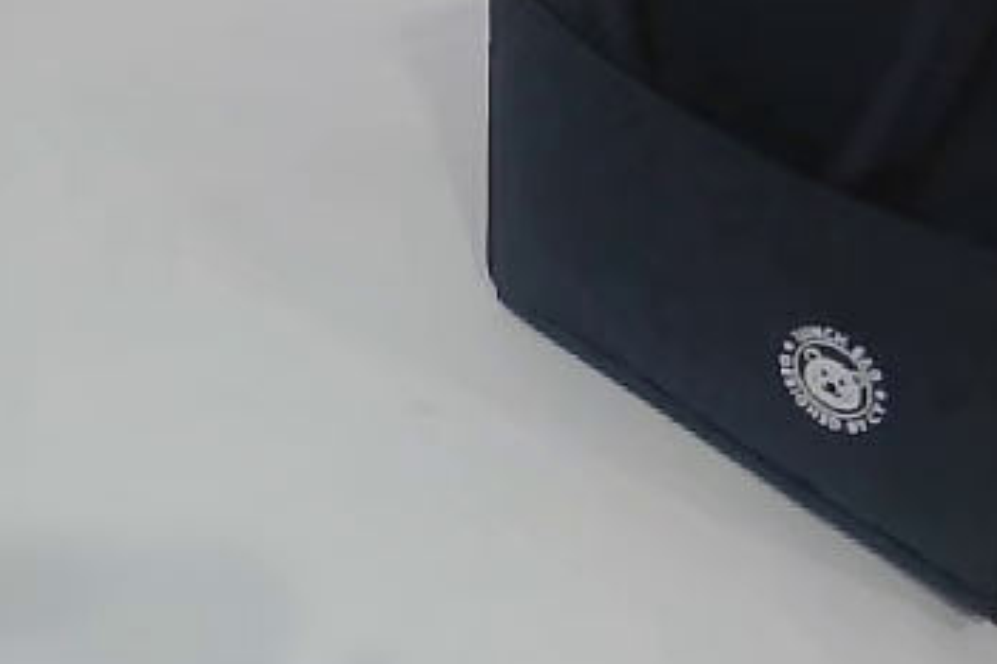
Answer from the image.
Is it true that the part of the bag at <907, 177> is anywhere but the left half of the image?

Yes.

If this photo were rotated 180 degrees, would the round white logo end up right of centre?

No.

